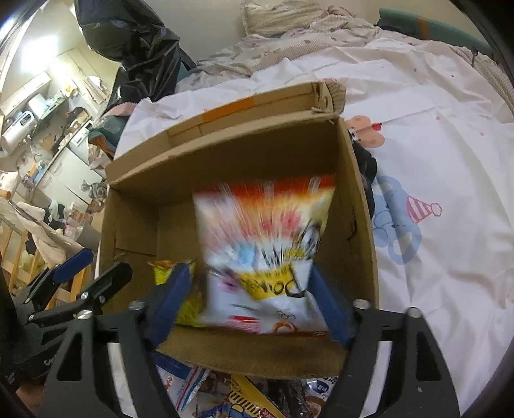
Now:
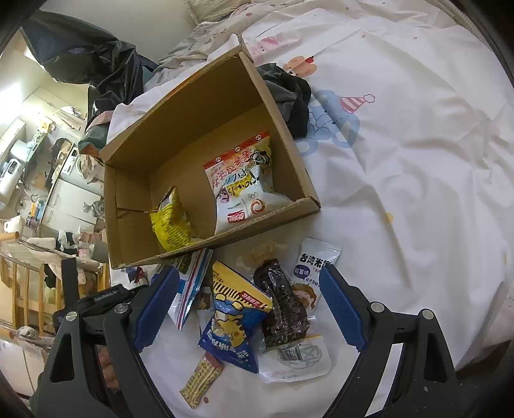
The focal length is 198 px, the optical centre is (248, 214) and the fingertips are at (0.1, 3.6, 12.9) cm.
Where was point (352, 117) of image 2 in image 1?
[415, 229]
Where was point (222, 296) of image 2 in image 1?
[240, 408]
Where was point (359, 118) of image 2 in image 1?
[422, 233]
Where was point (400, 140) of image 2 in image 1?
[448, 267]
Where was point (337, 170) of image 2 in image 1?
[384, 288]
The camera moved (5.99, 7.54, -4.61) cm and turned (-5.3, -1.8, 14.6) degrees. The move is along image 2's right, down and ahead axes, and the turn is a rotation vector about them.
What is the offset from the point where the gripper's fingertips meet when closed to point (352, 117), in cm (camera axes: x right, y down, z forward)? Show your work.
Same point in image 1: (415, 229)
Lens distortion: too large to triangulate
Depth: about 20.7 cm
Right of the camera: about 13.3 cm
Down from the camera: about -12.4 cm
Offset = (right, down, depth) - fingertips = (13.3, -12.4, 20.7) - (0.1, 3.6, 12.9) = (13.2, -16.0, 7.8) cm
Between the fingers? no
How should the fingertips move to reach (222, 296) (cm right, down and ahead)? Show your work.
Same point in image 1: (240, 408)
Lens distortion: too large to triangulate
Depth: about 16.7 cm
Right of the camera: about -2.4 cm
Down from the camera: about 7.5 cm
Offset = (right, down, depth) - fingertips = (-2.4, 7.5, 16.7) - (0.1, 3.6, 12.9) = (-2.5, 3.9, 3.8) cm
Between the fingers? no
